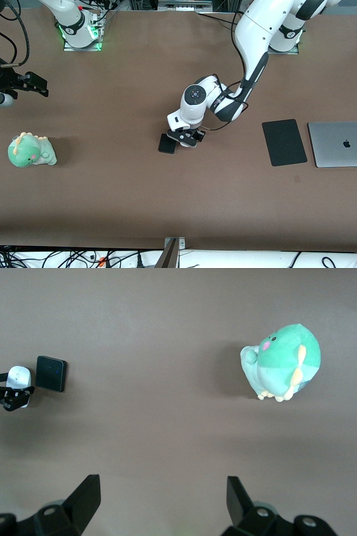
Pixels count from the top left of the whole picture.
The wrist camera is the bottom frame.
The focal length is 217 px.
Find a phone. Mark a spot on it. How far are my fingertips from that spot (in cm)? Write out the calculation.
Where the fingertips would meet: pixel (165, 481), depth ≈ 16.4 cm
Phone: pixel (51, 373), depth ≈ 56.5 cm
Ahead = object depth − fingertip depth = 56.5 − 16.4 = 40.1 cm
Right of the fingertips ≈ -32.8 cm
Down from the fingertips ≈ -13.6 cm
Straight-line distance = √(ahead² + right² + down²) = √(40.1² + (-32.8)² + (-13.6)²) = 53.6 cm
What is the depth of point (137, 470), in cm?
61.6
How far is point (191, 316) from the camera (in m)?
0.52
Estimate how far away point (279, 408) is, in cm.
55.1
